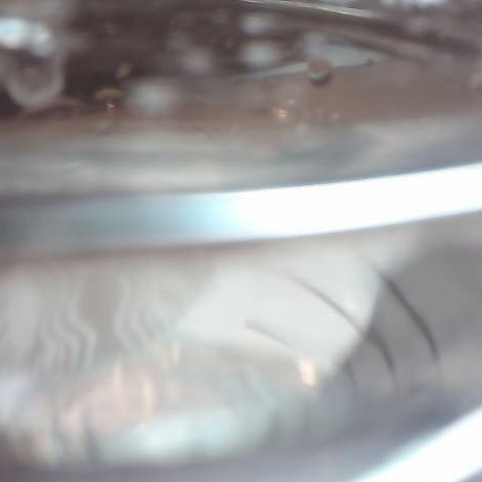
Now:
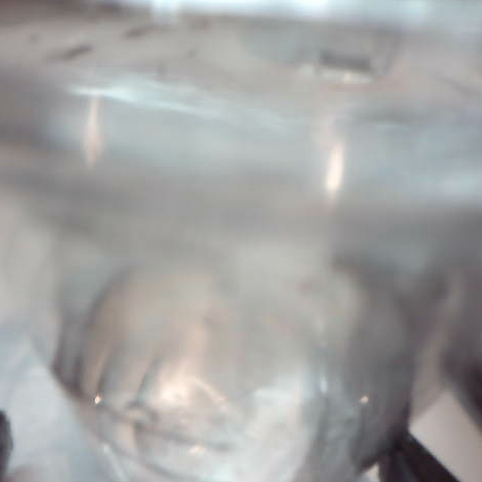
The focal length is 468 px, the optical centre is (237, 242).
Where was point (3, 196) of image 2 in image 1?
out of view
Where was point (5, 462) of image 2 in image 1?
on the gripper
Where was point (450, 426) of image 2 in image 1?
out of view
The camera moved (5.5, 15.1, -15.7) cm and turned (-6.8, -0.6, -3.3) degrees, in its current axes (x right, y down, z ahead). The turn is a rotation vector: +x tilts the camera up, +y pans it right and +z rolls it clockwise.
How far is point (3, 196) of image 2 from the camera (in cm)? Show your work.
Match in image 1: out of view, so can't triangulate
Estimated depth ~ 18.6 cm
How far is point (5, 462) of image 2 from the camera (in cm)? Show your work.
Match in image 1: it moves with the camera, so can't triangulate
Estimated depth ~ 9.4 cm
